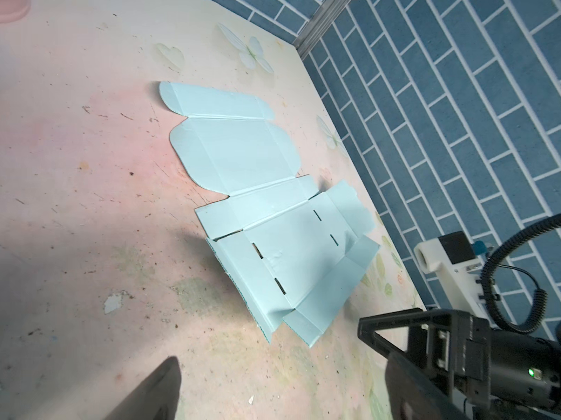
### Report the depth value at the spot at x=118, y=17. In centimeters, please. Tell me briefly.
Depth: 28.8 cm.

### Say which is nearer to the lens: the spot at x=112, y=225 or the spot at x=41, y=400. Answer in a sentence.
The spot at x=41, y=400 sits closer.

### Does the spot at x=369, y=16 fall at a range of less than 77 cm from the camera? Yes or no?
yes

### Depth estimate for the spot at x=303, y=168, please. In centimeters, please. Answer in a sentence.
The depth is 42.4 cm.

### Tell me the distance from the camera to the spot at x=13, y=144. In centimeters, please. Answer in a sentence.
It's roughly 17.2 cm from the lens.

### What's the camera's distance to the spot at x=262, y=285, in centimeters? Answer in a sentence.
I'd estimate 24.3 cm.

